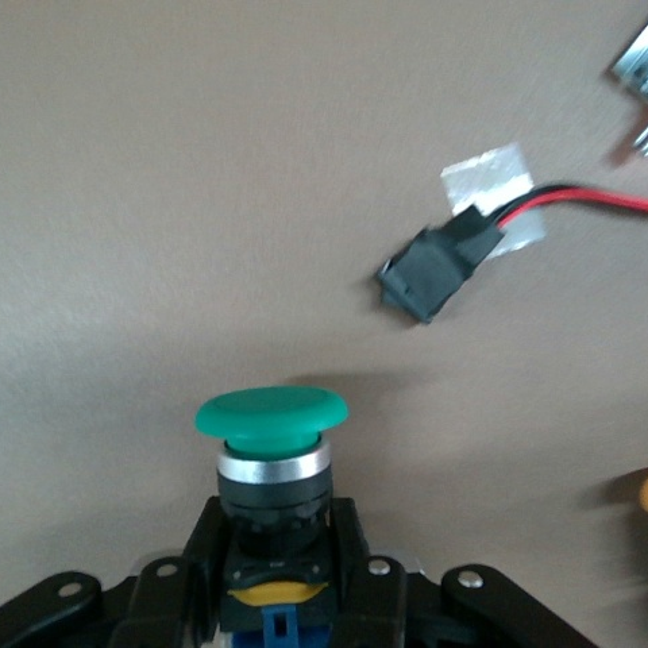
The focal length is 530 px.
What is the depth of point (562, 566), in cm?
16.5
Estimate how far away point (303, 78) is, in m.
0.158
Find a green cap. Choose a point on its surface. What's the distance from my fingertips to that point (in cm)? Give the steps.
Where the fingertips would meet: at (283, 527), depth ≈ 16.4 cm
Green cap: at (265, 421), depth ≈ 12.7 cm
Forward = object depth − fingertip depth = 12.7 − 16.4 = -3.7 cm
Right of the fingertips ≈ -0.2 cm
Down from the fingertips ≈ -4.0 cm
Straight-line distance = √(forward² + right² + down²) = √((-3.7)² + (-0.2)² + (-4.0)²) = 5.5 cm
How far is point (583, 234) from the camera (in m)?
0.156
